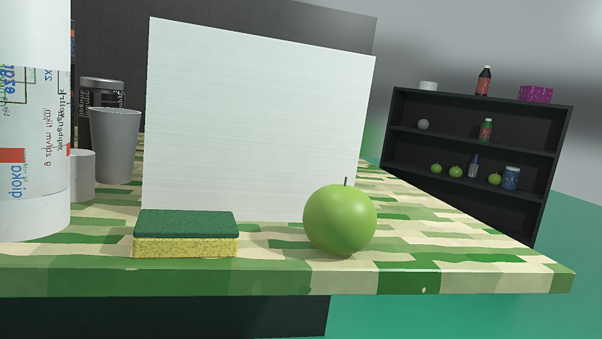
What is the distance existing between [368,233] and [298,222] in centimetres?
12.7

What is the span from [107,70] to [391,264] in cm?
88.7

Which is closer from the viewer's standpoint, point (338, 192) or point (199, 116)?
point (338, 192)

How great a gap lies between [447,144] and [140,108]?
1.768 metres

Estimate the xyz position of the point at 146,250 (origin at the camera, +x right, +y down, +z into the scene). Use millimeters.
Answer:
(-139, 73, 328)

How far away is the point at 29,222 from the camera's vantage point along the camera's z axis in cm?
33.3

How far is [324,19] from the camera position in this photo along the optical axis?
103.5 centimetres

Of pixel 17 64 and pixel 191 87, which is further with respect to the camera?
pixel 191 87

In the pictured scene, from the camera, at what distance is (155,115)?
400mm

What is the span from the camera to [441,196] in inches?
87.43

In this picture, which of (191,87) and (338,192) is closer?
(338,192)

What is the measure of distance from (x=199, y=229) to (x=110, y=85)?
13.61 inches

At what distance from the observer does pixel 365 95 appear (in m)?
0.459

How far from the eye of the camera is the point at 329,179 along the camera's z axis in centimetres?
47.3

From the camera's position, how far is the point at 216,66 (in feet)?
1.326

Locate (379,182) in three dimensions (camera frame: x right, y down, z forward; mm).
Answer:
(167, 28, 779)

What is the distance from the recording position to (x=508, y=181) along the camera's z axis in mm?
1884

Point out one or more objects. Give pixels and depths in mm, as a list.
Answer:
- cup [113, 142]: 507 mm
- sponge [185, 234]: 335 mm
- cylinder [82, 175]: 435 mm
